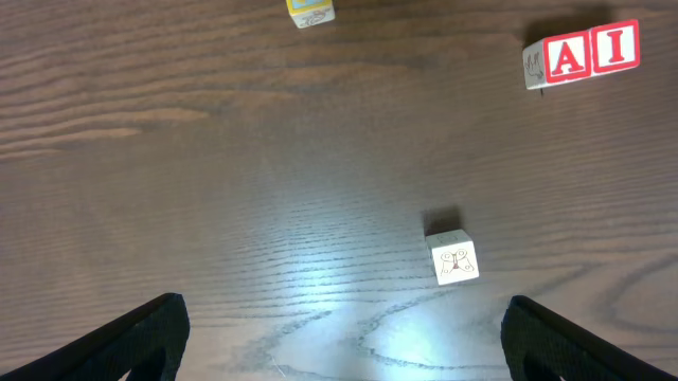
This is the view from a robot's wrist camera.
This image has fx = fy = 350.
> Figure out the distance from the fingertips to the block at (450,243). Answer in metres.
0.172
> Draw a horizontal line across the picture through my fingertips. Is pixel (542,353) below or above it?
below
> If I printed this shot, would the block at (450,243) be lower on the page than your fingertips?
no
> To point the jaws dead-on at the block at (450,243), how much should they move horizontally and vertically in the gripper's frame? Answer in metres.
right by 0.079 / down by 0.071
